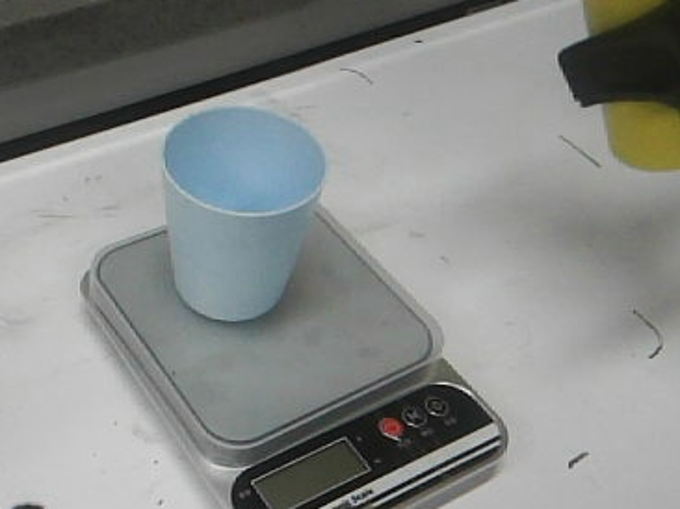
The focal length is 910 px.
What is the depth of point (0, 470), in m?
0.435
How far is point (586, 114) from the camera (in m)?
0.658
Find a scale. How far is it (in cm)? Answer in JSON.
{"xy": [314, 407], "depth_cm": 42.8}
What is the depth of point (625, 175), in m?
0.615
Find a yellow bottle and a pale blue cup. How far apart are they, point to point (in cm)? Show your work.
Yellow bottle: pixel (649, 138), depth ~ 43.6 cm
Pale blue cup: pixel (246, 169), depth ~ 44.1 cm
Gap in the image plane ~ 19.2 cm
Depth gap = 44.1 - 43.6 = 0.5 cm
Total distance = sqrt(gap in the image plane**2 + depth gap**2) = sqrt(19.2**2 + 0.5**2) = 19.2 cm
